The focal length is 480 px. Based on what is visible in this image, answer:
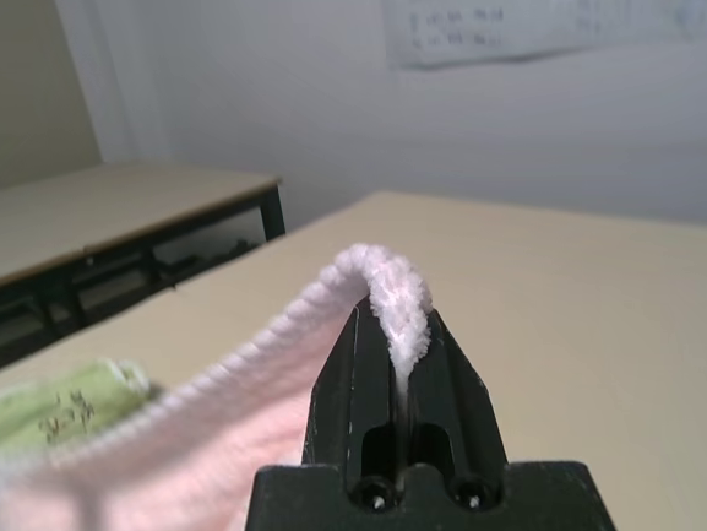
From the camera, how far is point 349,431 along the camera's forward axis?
0.252 feet

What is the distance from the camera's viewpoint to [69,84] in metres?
2.00

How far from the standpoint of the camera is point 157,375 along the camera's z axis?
1.851 feet

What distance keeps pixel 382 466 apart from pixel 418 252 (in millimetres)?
751

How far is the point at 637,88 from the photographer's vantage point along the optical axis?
3.319ft

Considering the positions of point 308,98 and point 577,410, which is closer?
point 577,410

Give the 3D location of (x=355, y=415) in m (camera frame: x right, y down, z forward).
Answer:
(0.000, 0.025, 0.080)

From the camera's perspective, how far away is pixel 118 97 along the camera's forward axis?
84.54 inches

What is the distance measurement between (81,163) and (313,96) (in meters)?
1.21

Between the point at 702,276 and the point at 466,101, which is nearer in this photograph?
the point at 702,276

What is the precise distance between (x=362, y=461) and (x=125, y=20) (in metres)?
2.50

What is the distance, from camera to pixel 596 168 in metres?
1.12

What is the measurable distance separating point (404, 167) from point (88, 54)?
61.06 inches

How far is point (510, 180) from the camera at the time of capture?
1.26 m

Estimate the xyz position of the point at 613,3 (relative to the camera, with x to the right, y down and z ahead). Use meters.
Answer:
(0.530, -0.535, 0.984)

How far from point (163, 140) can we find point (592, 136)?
6.112 feet

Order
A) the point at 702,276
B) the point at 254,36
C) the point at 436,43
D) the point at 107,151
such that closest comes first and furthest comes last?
the point at 702,276 → the point at 436,43 → the point at 254,36 → the point at 107,151

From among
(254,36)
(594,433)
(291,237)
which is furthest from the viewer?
(254,36)

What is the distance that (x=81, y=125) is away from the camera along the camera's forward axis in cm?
207.4

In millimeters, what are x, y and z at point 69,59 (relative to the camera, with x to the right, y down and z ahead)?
(-1206, -874, 1986)

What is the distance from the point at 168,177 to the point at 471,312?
1.22 m

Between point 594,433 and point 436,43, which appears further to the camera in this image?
point 436,43

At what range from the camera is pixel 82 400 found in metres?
0.47
